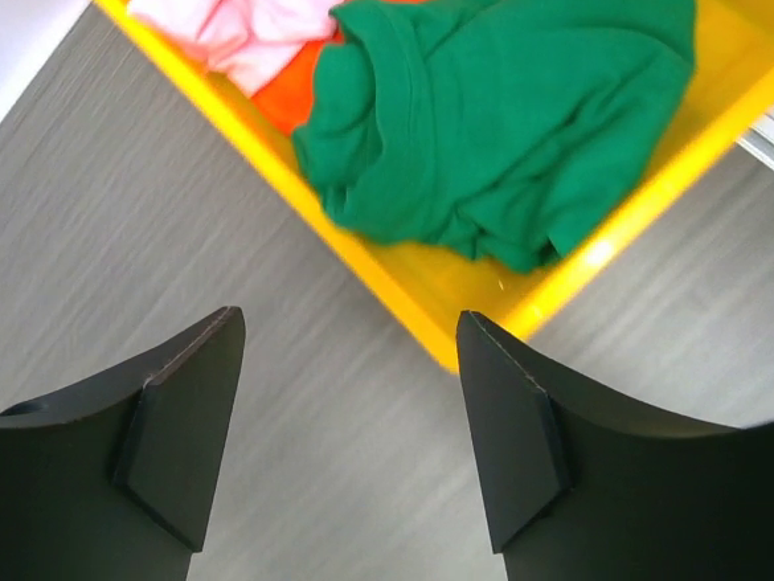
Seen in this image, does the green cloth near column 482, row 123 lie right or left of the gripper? right
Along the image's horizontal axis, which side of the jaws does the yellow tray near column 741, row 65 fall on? right
